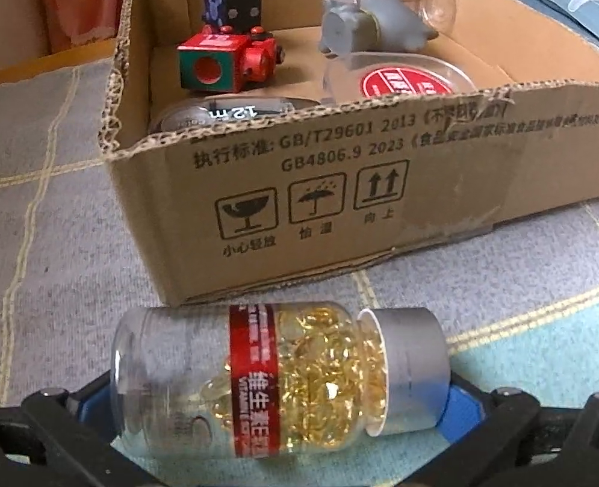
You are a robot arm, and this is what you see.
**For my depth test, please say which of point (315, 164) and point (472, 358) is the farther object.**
Point (472, 358)

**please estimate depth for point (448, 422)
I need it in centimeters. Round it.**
About 11 centimetres

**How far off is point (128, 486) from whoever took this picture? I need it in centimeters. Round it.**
About 6 centimetres

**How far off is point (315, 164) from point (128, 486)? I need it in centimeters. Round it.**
About 11 centimetres

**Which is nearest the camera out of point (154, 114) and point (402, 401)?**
Point (402, 401)

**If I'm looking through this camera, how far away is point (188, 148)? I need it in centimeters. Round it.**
About 12 centimetres

